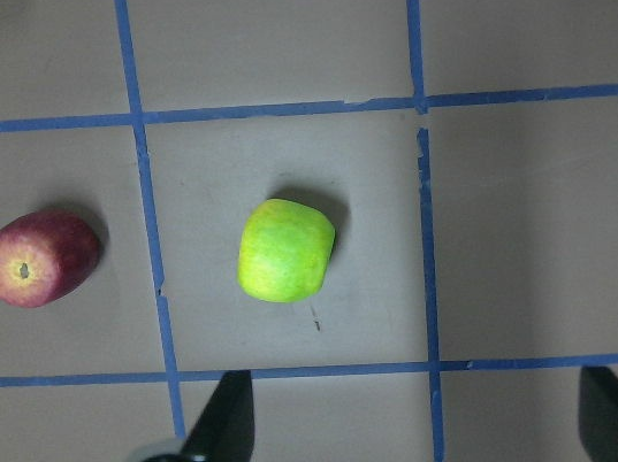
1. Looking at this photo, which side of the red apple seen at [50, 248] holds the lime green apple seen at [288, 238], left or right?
right
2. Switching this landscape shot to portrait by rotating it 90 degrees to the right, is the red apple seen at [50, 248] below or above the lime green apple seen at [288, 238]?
above
